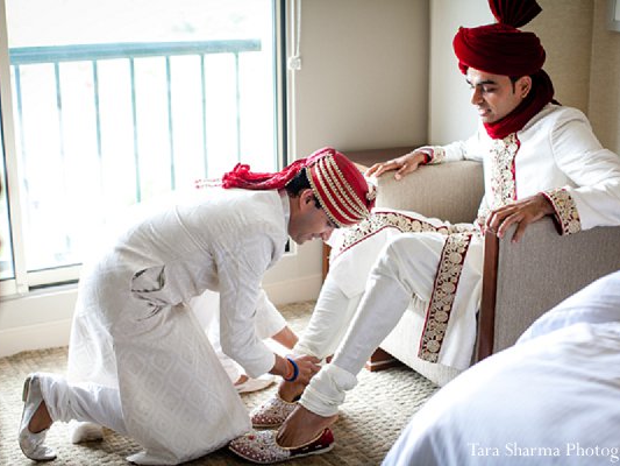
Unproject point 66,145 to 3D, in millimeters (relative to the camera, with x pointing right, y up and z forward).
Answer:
(-925, 334, 3630)

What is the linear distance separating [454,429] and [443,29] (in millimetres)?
2389

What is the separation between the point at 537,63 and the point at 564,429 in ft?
4.89

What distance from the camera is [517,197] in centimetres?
290

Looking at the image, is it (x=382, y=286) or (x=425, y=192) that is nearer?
(x=382, y=286)

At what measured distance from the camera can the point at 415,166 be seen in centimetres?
314

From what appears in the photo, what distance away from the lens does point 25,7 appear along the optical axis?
10.7ft

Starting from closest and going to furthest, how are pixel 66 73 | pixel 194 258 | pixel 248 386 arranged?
pixel 194 258, pixel 248 386, pixel 66 73

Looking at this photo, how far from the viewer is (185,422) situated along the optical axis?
8.12ft

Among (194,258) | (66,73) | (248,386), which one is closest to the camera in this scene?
(194,258)

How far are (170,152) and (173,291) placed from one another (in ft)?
4.86

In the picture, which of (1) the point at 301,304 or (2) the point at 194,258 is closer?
(2) the point at 194,258

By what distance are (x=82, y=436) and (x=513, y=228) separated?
1.30 m

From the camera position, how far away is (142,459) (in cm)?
249

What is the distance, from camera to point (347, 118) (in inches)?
150

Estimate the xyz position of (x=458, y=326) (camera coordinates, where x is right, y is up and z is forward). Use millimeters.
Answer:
(415, -261, 2652)

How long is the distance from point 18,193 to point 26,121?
1.19ft

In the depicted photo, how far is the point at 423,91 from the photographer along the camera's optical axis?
13.0ft

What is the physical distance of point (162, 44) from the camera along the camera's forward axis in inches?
142

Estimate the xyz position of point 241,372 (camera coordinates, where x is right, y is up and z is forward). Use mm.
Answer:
(-217, -440, 3015)

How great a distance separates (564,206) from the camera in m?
2.52

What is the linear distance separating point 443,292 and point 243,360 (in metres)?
0.62
